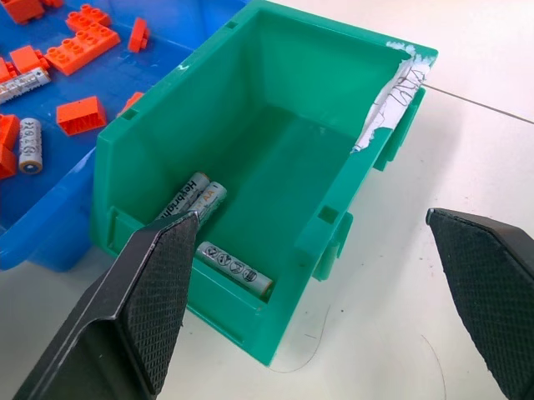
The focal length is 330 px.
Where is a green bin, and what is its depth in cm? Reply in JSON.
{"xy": [264, 108], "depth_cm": 27.1}
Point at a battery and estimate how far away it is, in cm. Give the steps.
Location: (212, 254)
Edges: (199, 247), (268, 289)
Span in pixels = √((268 − 199)² + (289 − 247)²) = 81 px
Physical span ≈ 4.7 cm
Distance from the camera = focal length × physical span / span in pixels = 330 × 4.7 / 81 = 19.1 cm
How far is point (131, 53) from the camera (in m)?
0.310
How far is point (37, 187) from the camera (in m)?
0.232
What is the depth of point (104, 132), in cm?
15.9
